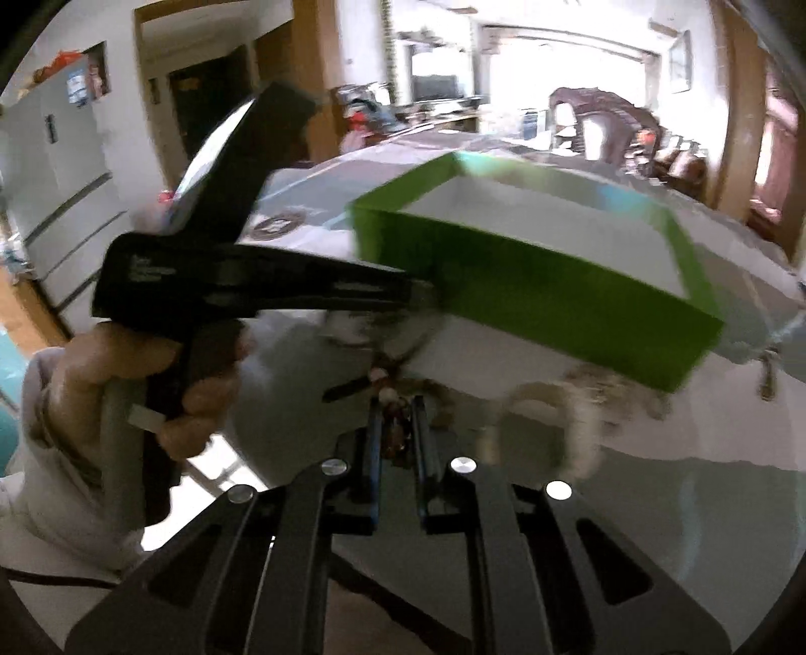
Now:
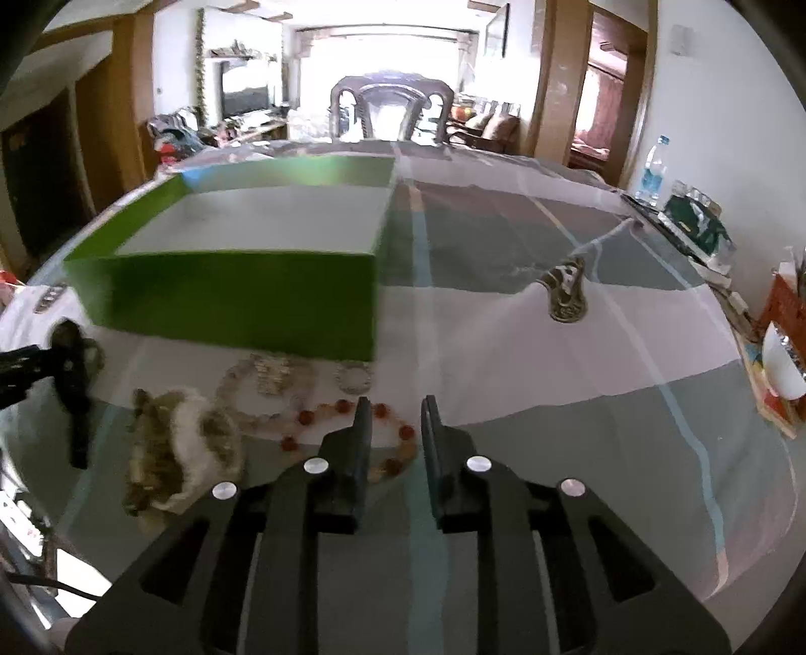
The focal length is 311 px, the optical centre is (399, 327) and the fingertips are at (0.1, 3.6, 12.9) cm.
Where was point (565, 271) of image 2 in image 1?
[769, 355]
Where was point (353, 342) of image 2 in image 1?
[668, 377]
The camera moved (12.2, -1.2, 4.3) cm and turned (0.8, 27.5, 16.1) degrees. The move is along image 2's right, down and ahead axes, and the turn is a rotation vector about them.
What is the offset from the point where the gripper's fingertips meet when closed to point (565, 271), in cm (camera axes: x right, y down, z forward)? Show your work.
In image 1: (769, 355)
Lens distortion: too large to triangulate
Estimated depth: about 23.9 cm
Right of the camera: about 14.4 cm
Down from the camera: about -4.8 cm
From the fingertips = (right, down, depth) - fingertips = (14.4, -4.8, 23.9) - (0.1, 3.6, 12.9) = (14.3, -8.4, 11.0) cm
Would closing now pinch that exact spot? no
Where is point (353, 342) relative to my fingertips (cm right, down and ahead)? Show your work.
In image 1: (668, 377)
Lens distortion: too large to triangulate
Estimated depth: about 17.7 cm
Right of the camera = (x - centre x) * depth / focal length = (353 - 399) * 17.7 / 311 = -2.6 cm
Down from the camera = (y - centre y) * depth / focal length = (342 - 327) * 17.7 / 311 = 0.9 cm
From the fingertips = (right, down, depth) - fingertips = (-2.6, 0.9, 17.7) - (0.1, 3.6, 12.9) = (-2.7, -2.7, 4.8) cm
Would closing now pinch that exact spot? no
